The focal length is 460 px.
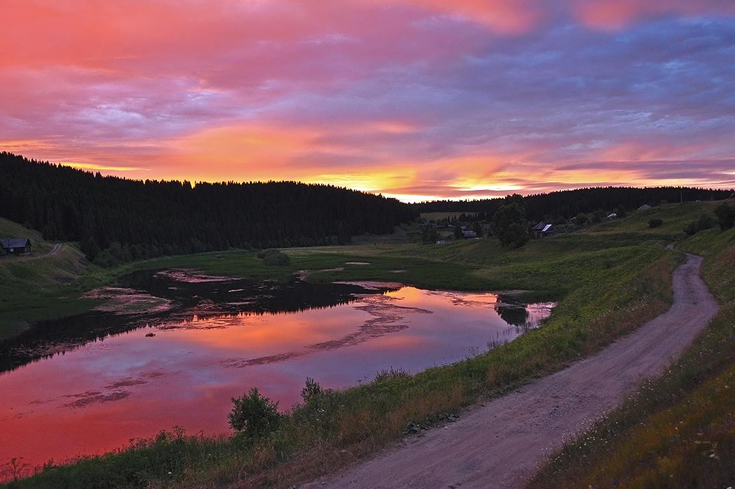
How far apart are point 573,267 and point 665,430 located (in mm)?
58735

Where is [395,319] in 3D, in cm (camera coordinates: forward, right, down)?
(4337, 267, 704)

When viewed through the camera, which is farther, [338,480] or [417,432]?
[417,432]

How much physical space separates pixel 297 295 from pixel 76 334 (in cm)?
2653

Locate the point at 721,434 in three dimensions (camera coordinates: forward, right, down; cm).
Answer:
(753, 583, 313)

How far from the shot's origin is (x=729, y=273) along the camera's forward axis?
32021 mm

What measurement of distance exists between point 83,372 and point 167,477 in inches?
828

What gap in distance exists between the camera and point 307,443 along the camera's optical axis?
12964mm

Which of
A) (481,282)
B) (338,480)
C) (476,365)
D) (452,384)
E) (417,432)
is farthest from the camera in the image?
(481,282)

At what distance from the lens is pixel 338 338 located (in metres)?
36.7

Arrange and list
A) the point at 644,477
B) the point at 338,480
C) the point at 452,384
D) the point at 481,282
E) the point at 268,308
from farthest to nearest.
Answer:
the point at 481,282 → the point at 268,308 → the point at 452,384 → the point at 338,480 → the point at 644,477

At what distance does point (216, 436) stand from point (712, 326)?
21165 millimetres

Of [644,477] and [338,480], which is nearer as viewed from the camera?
[644,477]

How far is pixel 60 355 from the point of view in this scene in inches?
1355

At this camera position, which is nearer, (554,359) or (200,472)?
(200,472)

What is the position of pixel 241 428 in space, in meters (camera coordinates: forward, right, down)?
(17.03, -4.57, 6.68)

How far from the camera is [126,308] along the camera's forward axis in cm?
5304

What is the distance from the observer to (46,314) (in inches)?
1876

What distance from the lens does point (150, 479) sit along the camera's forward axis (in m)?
13.4

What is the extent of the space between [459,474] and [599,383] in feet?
28.0

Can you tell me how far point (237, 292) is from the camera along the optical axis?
66.6 meters

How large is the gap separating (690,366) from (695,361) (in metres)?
0.65

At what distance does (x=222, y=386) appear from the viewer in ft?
87.1
